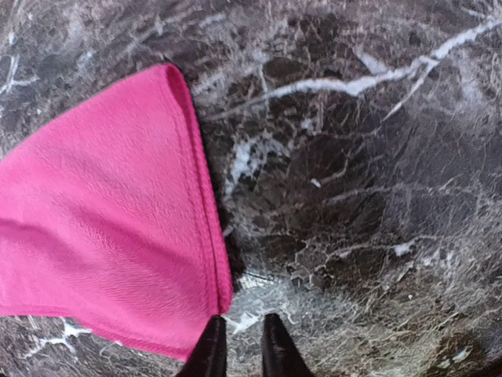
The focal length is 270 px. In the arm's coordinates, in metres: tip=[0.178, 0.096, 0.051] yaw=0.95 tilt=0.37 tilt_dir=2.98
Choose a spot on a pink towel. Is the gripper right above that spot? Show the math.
Pink towel: pixel (112, 245)
Where the gripper would land: (258, 277)
Error right in the image ≈ -0.088 m
Error up in the image ≈ 0.012 m
Image right, in the arm's axes = (cos(yaw), sin(yaw)) = (cos(0.95), sin(0.95)) = (0.582, 0.813)
Image up, in the arm's axes = (-sin(yaw), cos(yaw)) = (-0.813, 0.582)
Move = error right × image right + error up × image up = -0.088 × (0.582, 0.813) + 0.012 × (-0.813, 0.582) = (-0.061, -0.065) m
Target = tip + move = (0.178, 0.096) + (-0.061, -0.065) = (0.117, 0.031) m
Distance to move = √((-0.061)² + (-0.065)²) = 0.089 m
Lined up (within 0.02 m)? 0.089 ≥ 0.02, so no
